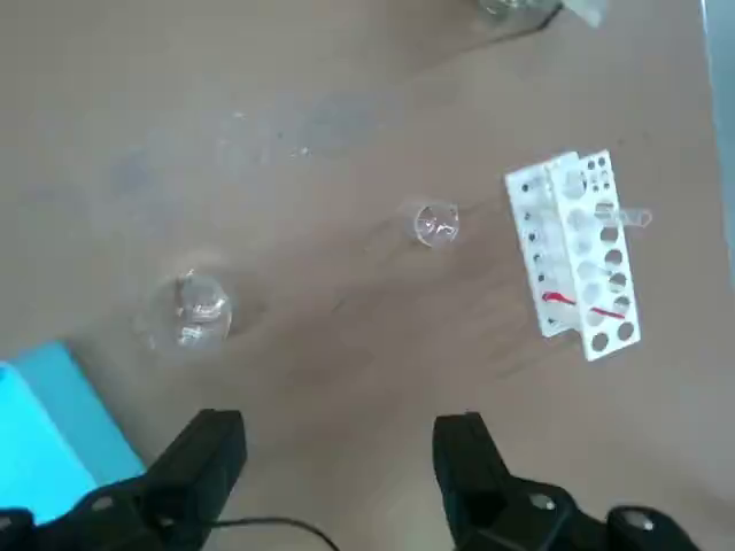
Between point column 211, row 44 and point column 459, row 379, how far is it in inches?
18.9

For this image, is point column 466, row 110 less than 30 in away from the camera? True or false?
True.

Please tell me the depth of point column 555, row 413 as seen from the camera. Report lengths in inches.
24.5

Tell me how far into the scene point column 459, row 379 sits, measured from the camera. Report lengths in inches.
22.8

Looking at this photo, what's the depth of point column 588, row 316 in inches?
19.3

How far from the camera would you say point column 33, row 505 is in inches?
19.2

Work out how far point column 211, row 44 is from the camera's viewpoint. Report lengths in inches.
17.5

does point column 339, row 67 sit further than 10 in away from the lens
True or false?
True.

